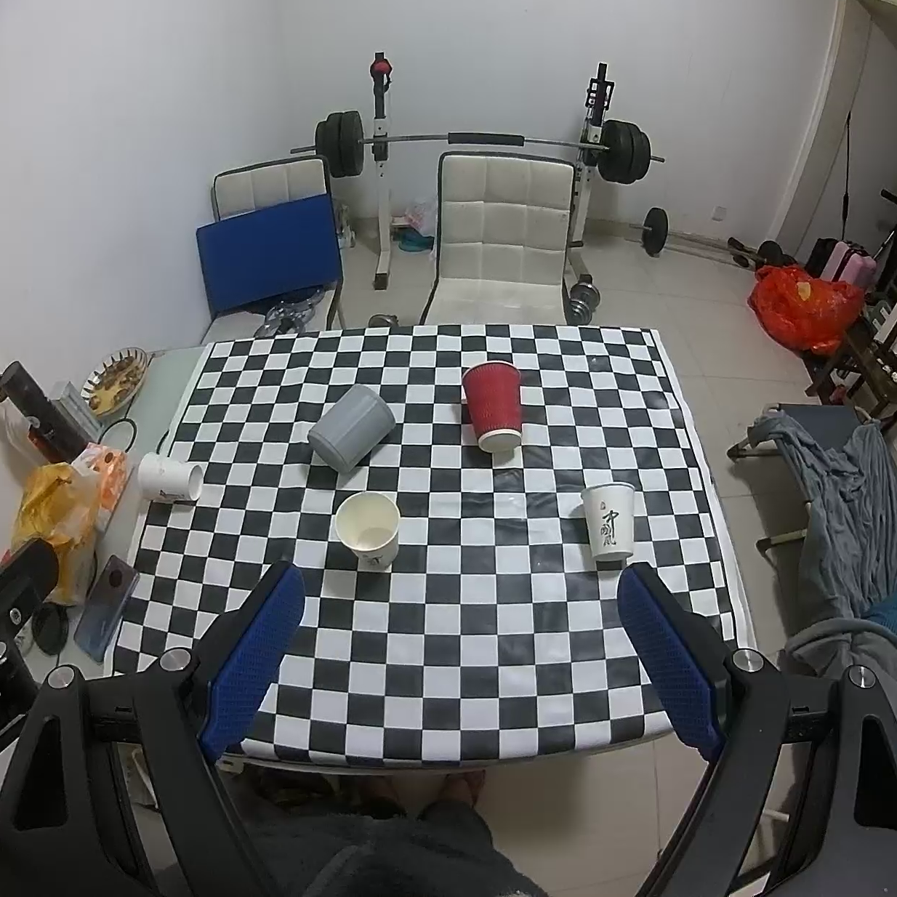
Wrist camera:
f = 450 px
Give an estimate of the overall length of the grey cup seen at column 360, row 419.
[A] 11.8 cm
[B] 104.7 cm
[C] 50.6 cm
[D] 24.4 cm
[A]
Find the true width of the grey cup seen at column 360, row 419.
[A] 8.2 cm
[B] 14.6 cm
[A]
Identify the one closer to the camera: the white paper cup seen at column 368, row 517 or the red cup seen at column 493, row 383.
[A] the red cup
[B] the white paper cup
[B]
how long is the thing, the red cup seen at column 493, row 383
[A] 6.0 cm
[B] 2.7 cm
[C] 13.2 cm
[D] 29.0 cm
[C]
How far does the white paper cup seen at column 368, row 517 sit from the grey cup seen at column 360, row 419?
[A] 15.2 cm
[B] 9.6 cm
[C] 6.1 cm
[A]
